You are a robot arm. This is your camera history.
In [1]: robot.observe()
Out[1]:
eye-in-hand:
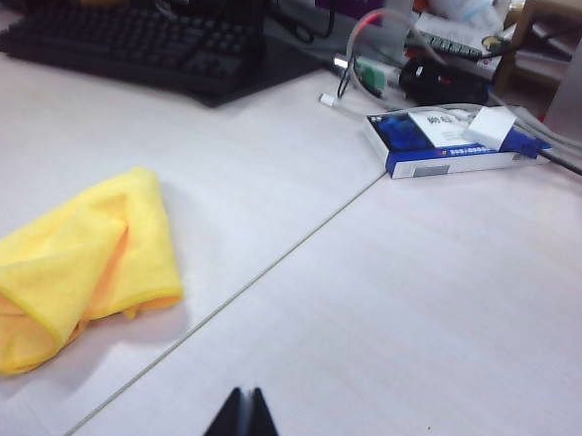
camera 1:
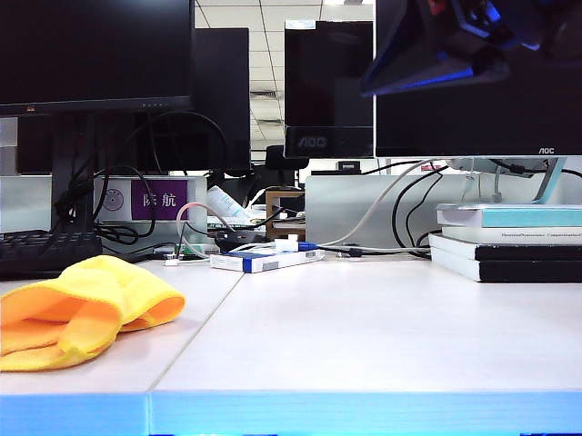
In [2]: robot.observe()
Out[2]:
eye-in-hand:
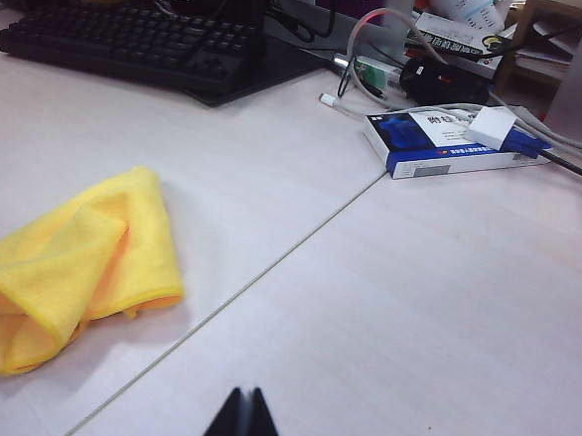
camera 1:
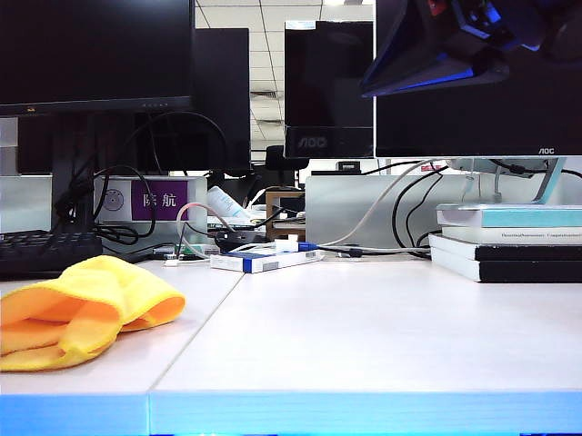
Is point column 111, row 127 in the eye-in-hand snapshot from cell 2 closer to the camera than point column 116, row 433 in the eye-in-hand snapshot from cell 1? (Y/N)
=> N
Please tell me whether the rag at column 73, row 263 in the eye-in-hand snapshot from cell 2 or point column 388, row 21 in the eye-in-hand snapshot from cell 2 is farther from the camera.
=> point column 388, row 21 in the eye-in-hand snapshot from cell 2
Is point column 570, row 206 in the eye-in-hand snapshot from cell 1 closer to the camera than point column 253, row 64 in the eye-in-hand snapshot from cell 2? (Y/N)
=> Y
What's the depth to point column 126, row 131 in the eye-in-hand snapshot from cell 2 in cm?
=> 51.6 cm
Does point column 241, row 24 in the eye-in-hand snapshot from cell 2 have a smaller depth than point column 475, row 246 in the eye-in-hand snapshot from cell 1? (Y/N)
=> N
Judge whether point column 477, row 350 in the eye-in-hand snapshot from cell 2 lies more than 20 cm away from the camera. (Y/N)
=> Y
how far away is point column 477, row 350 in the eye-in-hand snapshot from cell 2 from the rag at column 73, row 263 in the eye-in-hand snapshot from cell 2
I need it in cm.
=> 28.7 cm
